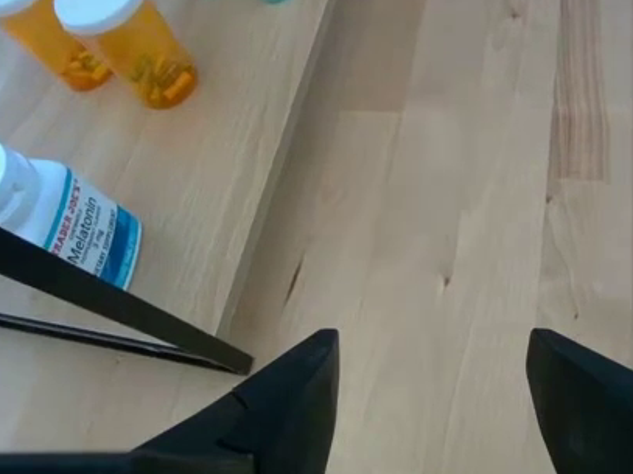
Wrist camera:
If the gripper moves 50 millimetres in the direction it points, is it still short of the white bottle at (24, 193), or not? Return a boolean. true
